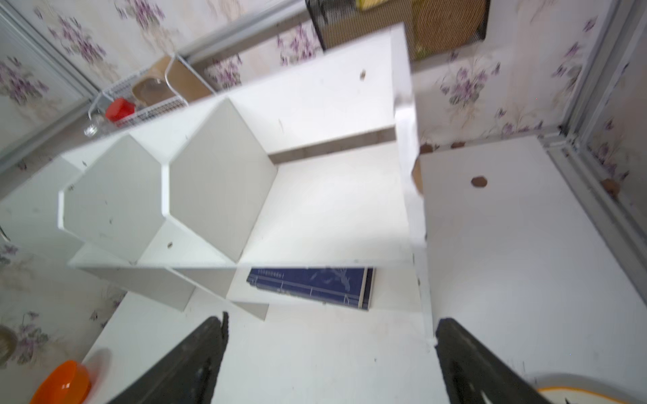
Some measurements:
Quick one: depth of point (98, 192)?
28.5 centimeters
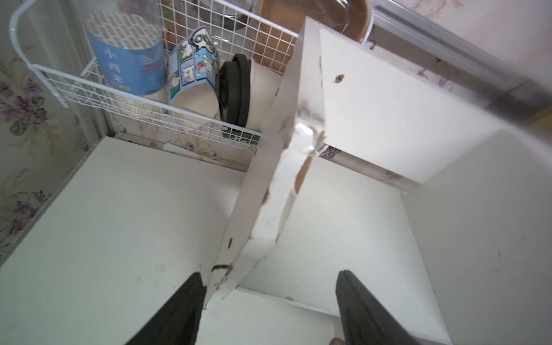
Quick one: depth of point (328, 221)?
18.8 centimeters
